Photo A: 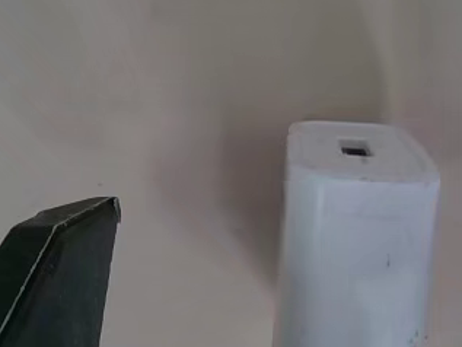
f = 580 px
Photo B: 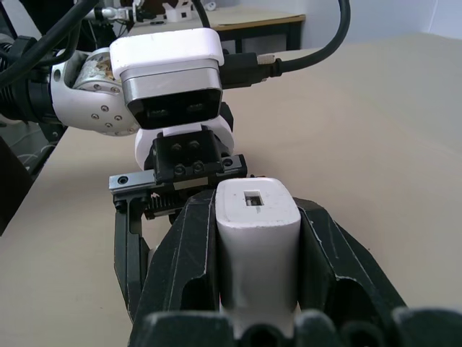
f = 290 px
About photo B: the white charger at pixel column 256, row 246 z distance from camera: 0.069 meters
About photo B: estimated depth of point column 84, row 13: 0.123 meters
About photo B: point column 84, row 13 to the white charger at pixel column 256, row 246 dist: 0.123 meters
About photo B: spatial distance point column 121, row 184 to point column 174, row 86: 0.068 meters
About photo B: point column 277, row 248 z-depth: 0.069 meters
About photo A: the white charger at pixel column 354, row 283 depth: 0.093 meters
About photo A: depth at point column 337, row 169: 0.092 meters
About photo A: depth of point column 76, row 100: 0.119 meters
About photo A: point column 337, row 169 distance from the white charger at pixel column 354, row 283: 0.019 meters
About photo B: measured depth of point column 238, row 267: 0.071 meters
